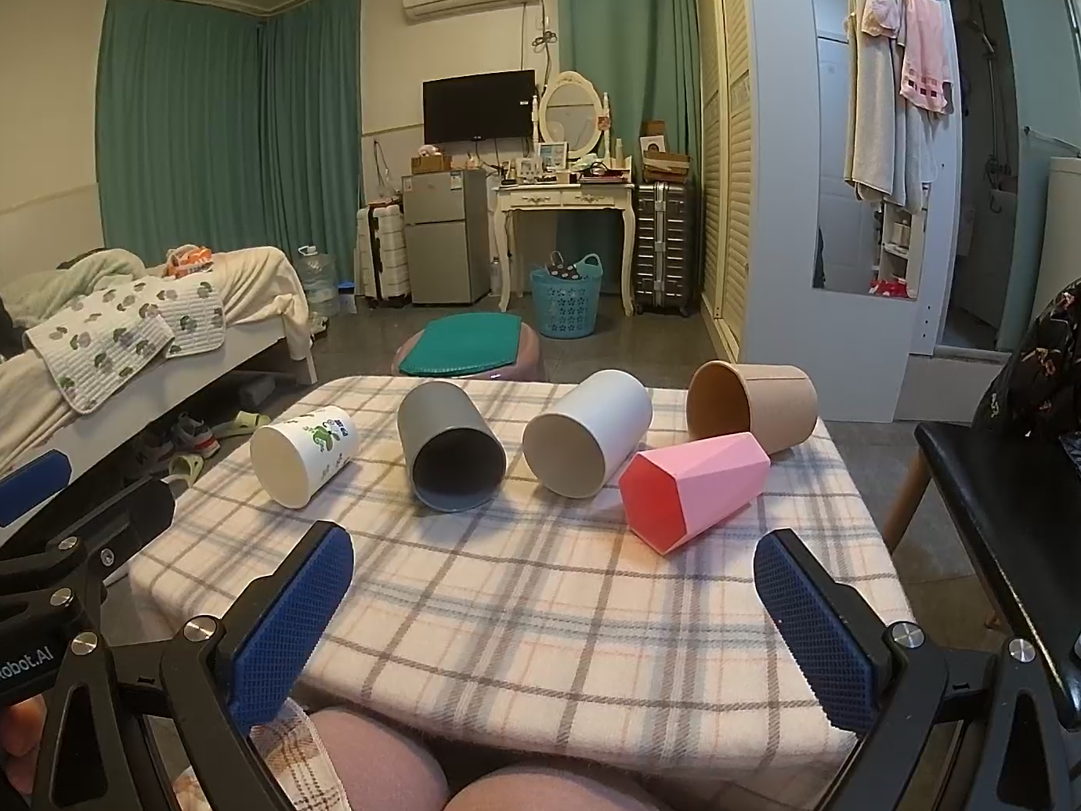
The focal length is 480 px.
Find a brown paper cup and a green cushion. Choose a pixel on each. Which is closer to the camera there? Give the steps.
Brown paper cup: pixel (767, 400), depth ≈ 34.7 cm
Green cushion: pixel (462, 344), depth ≈ 82.6 cm
Depths: 34.7 < 82.6
Closer to the camera: brown paper cup
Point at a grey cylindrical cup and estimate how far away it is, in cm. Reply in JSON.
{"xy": [453, 457], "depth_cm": 39.1}
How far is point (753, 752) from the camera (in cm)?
16.5
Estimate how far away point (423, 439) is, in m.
0.33
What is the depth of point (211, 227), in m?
2.65
